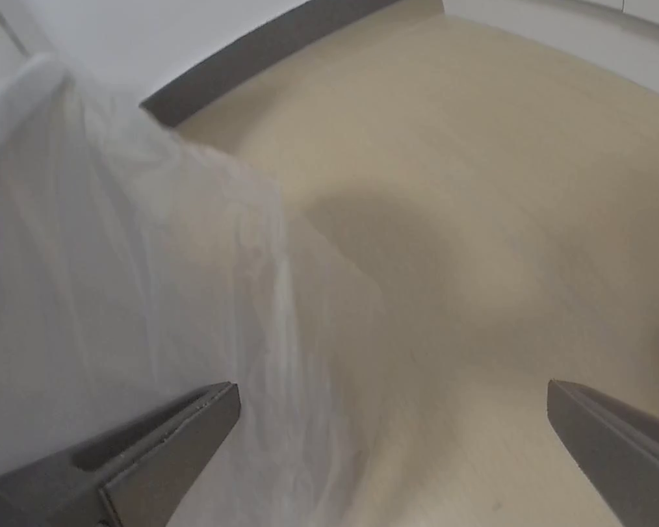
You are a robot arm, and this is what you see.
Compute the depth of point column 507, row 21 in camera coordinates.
0.387 m
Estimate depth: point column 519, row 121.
0.298 m
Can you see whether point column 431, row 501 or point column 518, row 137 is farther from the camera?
point column 518, row 137
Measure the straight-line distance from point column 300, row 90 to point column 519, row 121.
0.392 m
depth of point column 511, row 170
0.271 m
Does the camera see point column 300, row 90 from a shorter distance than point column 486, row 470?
no
